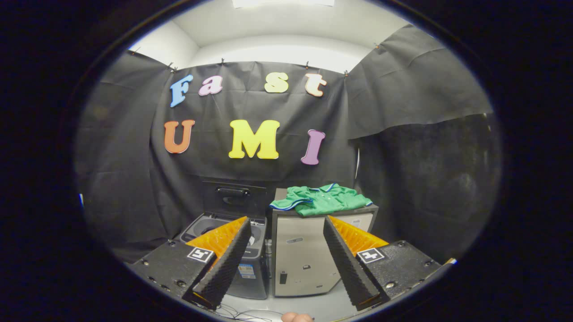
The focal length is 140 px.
Along the camera's viewing axis, the green shirt at (321, 199) is 49 centimetres out.
Between the surface at (273, 191) and the silver cabinet at (304, 259), the one that comes first in depth is the silver cabinet at (304, 259).
For the surface at (266, 57) versus the surface at (280, 250), the deeper object is the surface at (266, 57).
Relative to the camera, the surface at (252, 147) sits at a depth of 99 centimetres.
The surface at (229, 106) lies at roughly 93 centimetres from the camera.
Relative to the camera, the surface at (345, 130) is deeper than the surface at (340, 258) by 100 centimetres.
Between the silver cabinet at (304, 259) and the green shirt at (321, 199), the distance is 32 centimetres.
